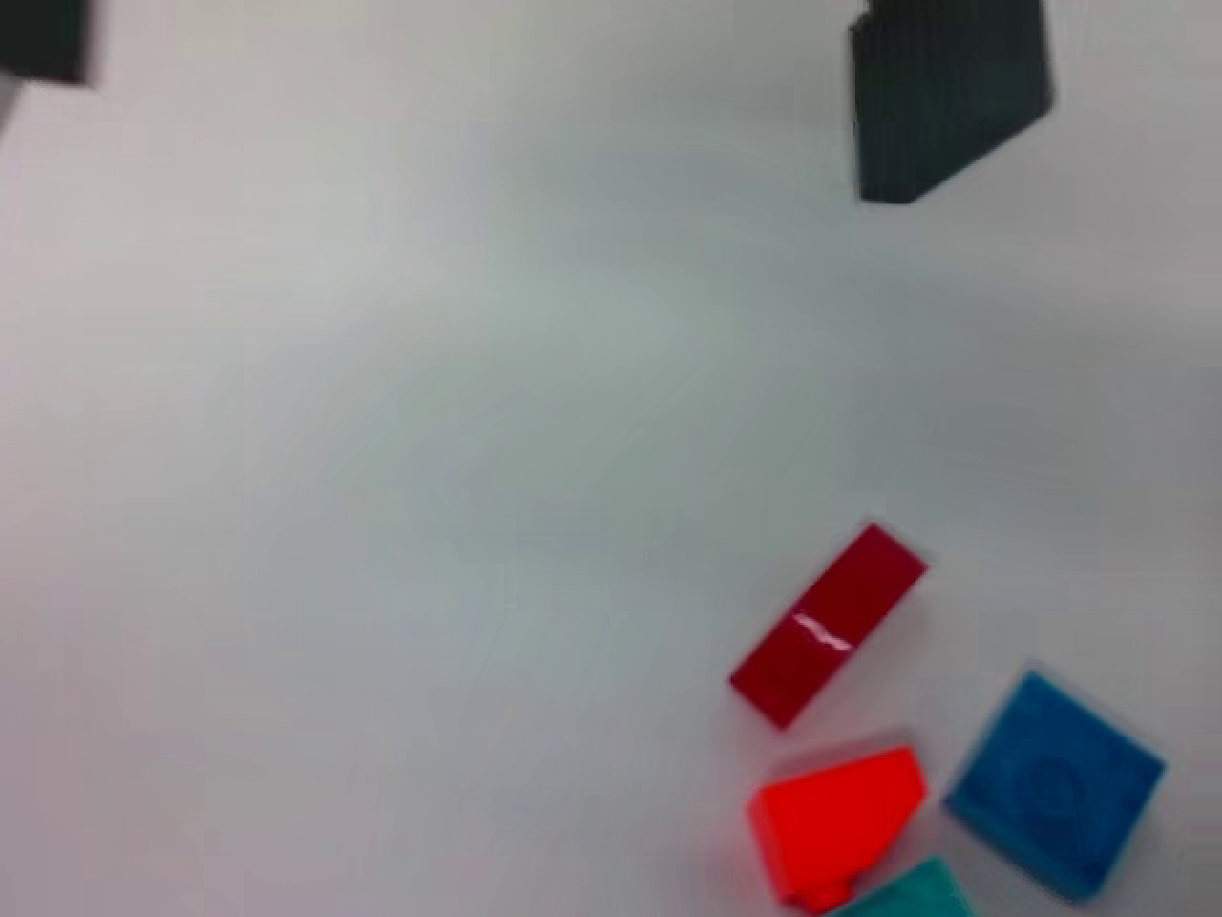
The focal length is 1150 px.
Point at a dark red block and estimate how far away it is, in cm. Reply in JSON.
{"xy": [829, 623], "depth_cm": 23.9}
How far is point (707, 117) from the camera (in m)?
0.318
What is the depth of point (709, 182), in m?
0.307
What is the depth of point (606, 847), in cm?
22.6
